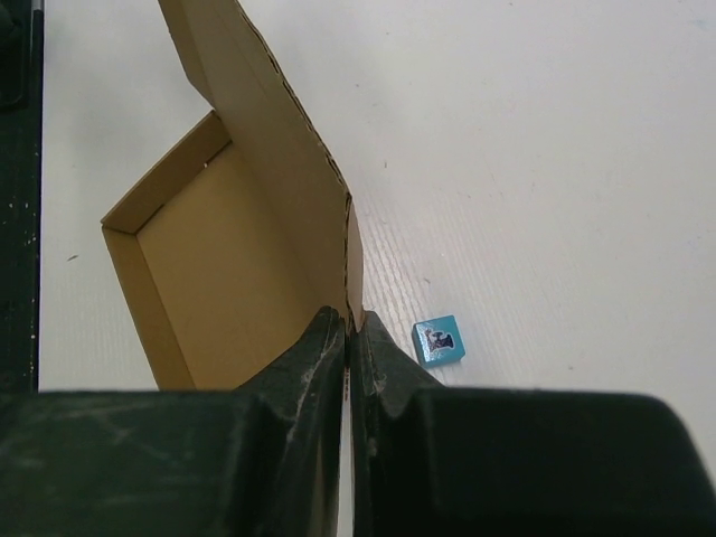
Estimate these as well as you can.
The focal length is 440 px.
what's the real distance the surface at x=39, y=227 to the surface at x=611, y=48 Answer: Best guess: 535 millimetres.
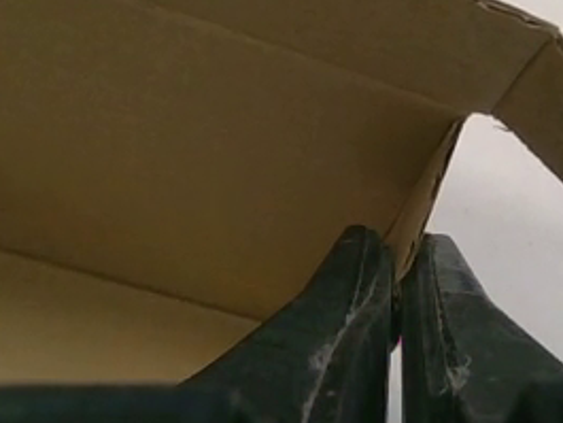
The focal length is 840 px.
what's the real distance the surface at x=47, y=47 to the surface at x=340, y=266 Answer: Best guess: 80 millimetres.
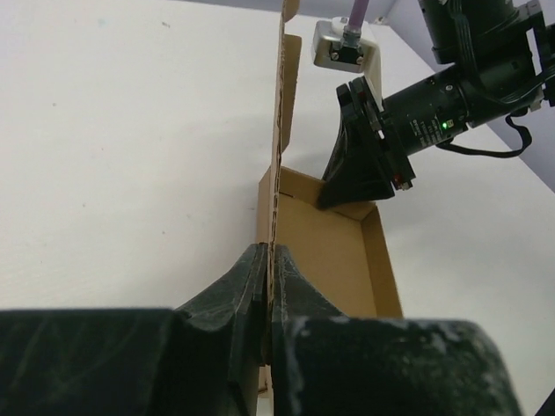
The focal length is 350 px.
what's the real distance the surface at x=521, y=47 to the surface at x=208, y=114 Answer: Best guess: 312 millimetres.
